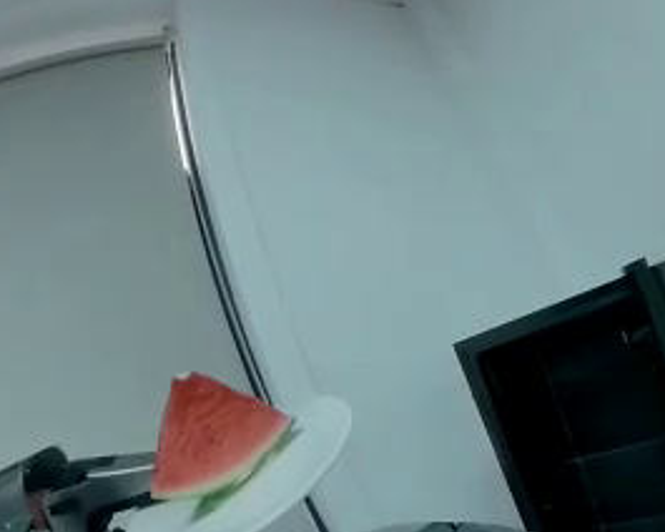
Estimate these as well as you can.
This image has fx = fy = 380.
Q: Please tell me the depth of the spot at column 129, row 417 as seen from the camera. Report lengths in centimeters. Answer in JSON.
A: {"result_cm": 104.0}
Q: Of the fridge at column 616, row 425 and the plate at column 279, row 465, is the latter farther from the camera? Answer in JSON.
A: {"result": false}
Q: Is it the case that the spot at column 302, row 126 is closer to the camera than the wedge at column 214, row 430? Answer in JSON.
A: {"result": false}
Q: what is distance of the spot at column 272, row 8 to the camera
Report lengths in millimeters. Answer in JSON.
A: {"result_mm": 1469}
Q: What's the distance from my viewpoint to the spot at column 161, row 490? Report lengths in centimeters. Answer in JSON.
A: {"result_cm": 19.9}
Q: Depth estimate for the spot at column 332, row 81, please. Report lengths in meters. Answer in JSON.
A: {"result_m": 1.392}
